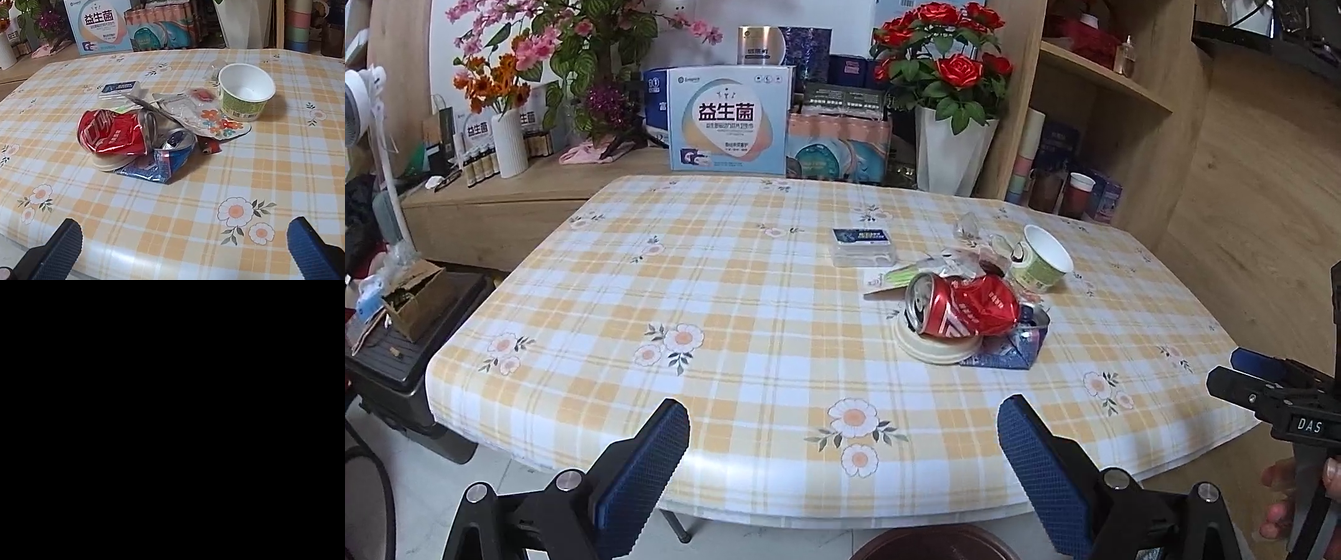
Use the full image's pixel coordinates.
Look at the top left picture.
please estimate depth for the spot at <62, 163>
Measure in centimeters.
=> about 37.8 centimeters
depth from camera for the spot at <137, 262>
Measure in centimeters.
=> about 23.8 centimeters
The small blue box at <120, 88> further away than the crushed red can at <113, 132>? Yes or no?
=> yes
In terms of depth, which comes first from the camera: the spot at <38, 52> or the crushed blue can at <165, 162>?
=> the crushed blue can at <165, 162>
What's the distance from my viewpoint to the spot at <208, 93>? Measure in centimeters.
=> about 45.2 centimeters
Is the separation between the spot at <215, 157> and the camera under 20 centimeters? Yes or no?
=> no
